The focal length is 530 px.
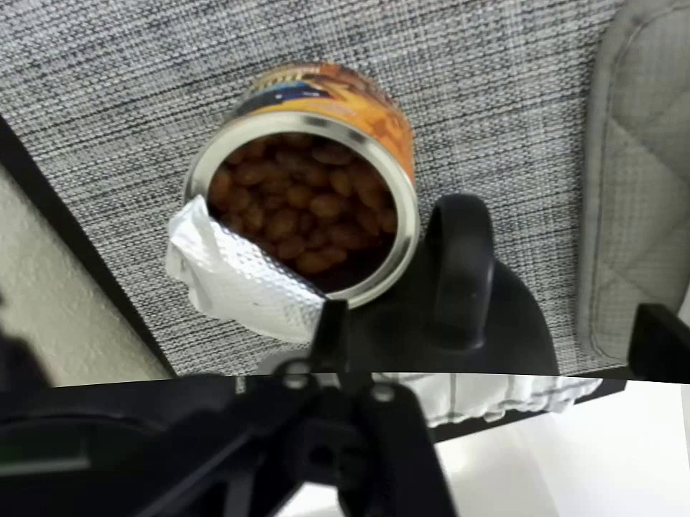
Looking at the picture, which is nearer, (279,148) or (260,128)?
(260,128)

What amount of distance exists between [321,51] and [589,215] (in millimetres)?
142

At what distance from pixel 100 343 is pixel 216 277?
0.540 feet

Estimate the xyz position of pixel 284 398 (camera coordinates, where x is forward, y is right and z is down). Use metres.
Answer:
(0.110, -0.012, 0.029)

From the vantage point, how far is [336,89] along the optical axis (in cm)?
19.1

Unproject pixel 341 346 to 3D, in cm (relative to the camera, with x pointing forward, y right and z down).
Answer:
(13.5, -0.1, 2.3)

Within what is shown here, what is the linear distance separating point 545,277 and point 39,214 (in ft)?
0.84

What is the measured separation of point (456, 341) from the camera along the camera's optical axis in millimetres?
185

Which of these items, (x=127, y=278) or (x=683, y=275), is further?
(x=127, y=278)

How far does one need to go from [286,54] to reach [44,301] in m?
0.20

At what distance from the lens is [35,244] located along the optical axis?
281 millimetres

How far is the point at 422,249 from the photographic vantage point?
0.670ft

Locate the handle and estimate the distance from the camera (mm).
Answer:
(467, 281), 176 mm

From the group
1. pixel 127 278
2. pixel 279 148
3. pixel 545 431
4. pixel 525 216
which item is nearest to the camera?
pixel 279 148

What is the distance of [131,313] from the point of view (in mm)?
304

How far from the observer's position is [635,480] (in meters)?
0.08

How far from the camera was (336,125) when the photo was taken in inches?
6.75

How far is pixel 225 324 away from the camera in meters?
0.30
